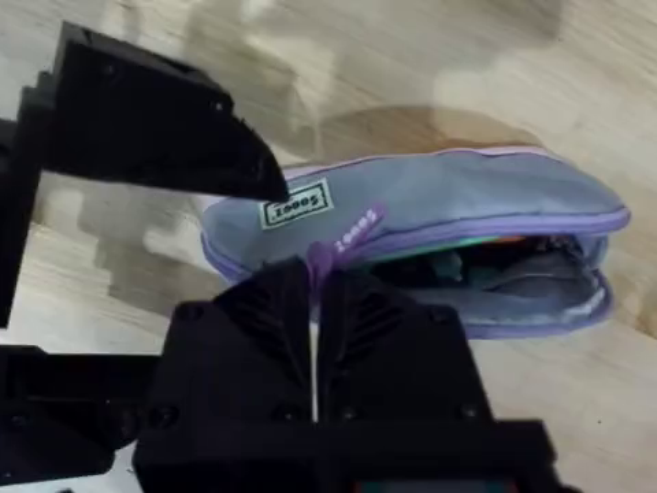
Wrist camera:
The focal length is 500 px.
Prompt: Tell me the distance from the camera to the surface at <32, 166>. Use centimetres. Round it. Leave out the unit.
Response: 13

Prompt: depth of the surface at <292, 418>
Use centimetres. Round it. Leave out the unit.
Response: 13

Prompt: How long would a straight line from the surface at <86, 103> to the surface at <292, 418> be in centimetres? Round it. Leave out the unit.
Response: 11

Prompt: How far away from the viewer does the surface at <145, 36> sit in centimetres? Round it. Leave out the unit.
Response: 28

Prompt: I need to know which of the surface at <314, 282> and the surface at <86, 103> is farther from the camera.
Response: surface at <314, 282>

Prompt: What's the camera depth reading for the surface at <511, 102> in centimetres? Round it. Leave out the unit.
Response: 30

